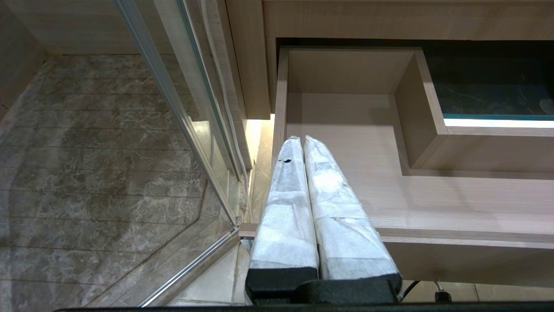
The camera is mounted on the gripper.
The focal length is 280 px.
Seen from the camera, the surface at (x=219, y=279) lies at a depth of 27.0 inches.
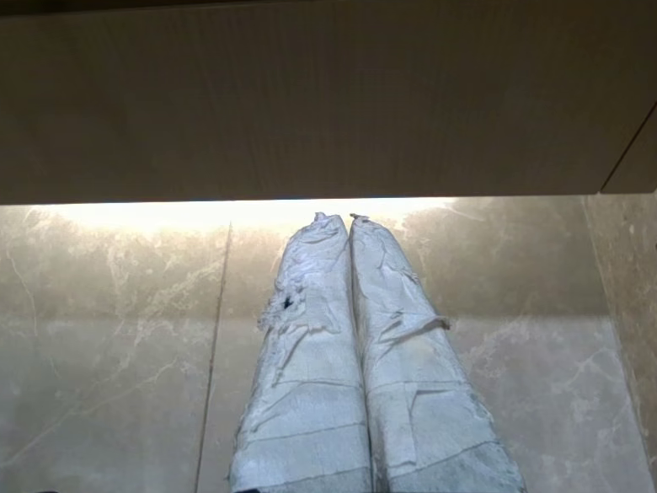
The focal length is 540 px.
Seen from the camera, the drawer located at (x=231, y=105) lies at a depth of 21.4 inches.
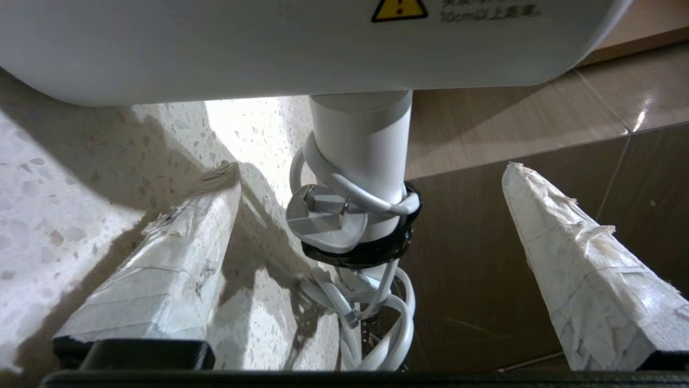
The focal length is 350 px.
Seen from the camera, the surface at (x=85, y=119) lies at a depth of 3.4 inches.
